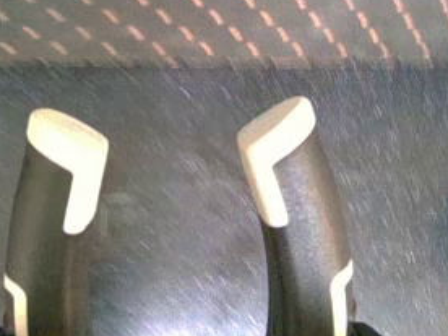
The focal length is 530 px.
From the camera's point of view, is the pliers at (57, 247) or the surface at (205, 164) farther away?
Answer: For the surface at (205, 164) versus the pliers at (57, 247), the deeper object is the surface at (205, 164).
From the camera's point of view, is the surface at (110, 156) or the surface at (321, 225) farther away?
Answer: For the surface at (321, 225) versus the surface at (110, 156), the deeper object is the surface at (110, 156).
From the camera's point of view, is the surface at (343, 121) or the surface at (46, 30) farther away?
Answer: For the surface at (46, 30) versus the surface at (343, 121), the deeper object is the surface at (343, 121).
From the camera's point of view, is the surface at (67, 36) or the surface at (340, 230) farther away?
Answer: For the surface at (340, 230) versus the surface at (67, 36), the deeper object is the surface at (67, 36).
The surface at (67, 36) and the pliers at (57, 247): distance?
Answer: The straight-line distance between the surface at (67, 36) and the pliers at (57, 247) is 0.198 m.
How long would a straight line from the surface at (205, 164) to the surface at (321, 225) be?
Answer: The surface at (205, 164) and the surface at (321, 225) are 0.195 m apart.
What is the distance between the surface at (340, 230) and the surface at (110, 156), measured point to point?
Answer: The straight-line distance between the surface at (340, 230) and the surface at (110, 156) is 0.196 m.
